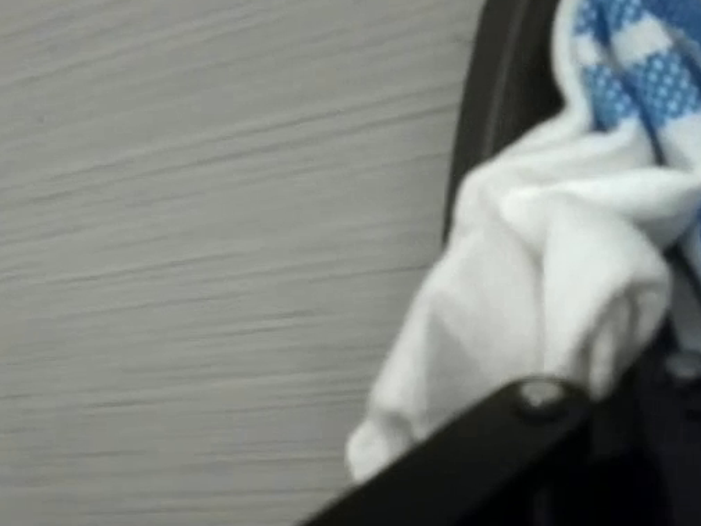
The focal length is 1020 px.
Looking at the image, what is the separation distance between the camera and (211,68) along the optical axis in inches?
9.68

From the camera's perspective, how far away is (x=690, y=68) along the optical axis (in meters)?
0.139

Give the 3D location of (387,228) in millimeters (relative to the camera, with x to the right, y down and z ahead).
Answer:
(9, -8, 230)

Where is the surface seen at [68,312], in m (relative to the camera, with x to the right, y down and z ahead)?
(-0.074, 0.013, 0.291)

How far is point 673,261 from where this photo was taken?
152mm

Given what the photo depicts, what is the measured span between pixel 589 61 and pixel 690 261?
33mm

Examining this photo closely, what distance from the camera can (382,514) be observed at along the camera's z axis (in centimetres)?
10.4

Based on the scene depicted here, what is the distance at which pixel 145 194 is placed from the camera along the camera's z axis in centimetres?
26.7

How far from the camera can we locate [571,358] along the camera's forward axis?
0.126m

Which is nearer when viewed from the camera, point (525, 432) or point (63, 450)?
point (525, 432)

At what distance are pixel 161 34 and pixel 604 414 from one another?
165mm

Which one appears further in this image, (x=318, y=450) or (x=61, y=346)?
(x=61, y=346)

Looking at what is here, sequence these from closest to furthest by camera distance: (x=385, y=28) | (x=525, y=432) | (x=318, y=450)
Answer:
(x=525, y=432), (x=385, y=28), (x=318, y=450)

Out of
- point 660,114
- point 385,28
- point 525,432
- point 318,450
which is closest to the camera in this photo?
point 525,432

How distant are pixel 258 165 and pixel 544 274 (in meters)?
0.123

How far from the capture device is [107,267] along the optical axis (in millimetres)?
279

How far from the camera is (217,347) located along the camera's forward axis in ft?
0.872

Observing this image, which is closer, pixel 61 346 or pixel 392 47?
pixel 392 47

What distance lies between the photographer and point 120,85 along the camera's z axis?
0.861 ft

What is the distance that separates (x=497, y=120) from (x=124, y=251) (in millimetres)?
147

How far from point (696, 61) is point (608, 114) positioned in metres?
0.015

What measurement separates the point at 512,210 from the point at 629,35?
0.030m

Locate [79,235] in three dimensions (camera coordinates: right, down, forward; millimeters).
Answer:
(-69, -8, 282)
